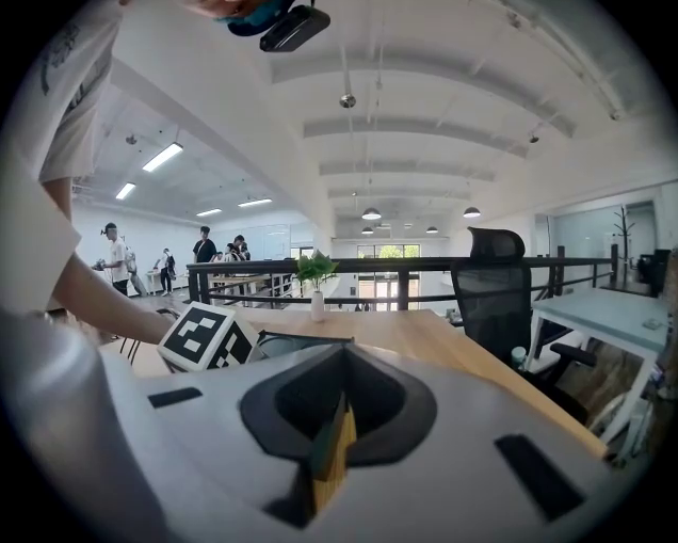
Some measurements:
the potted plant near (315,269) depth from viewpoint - 57.2 centimeters
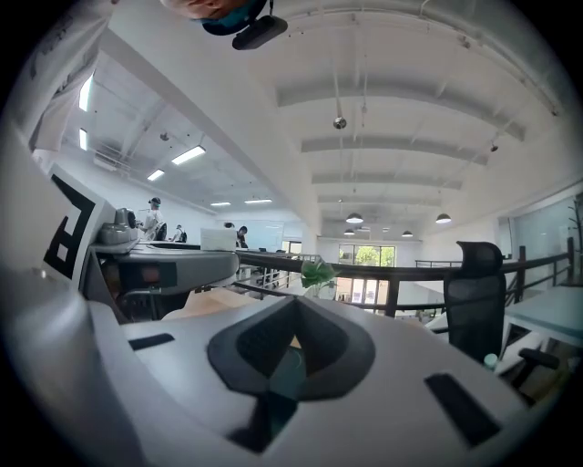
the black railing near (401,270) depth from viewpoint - 65.5 centimeters
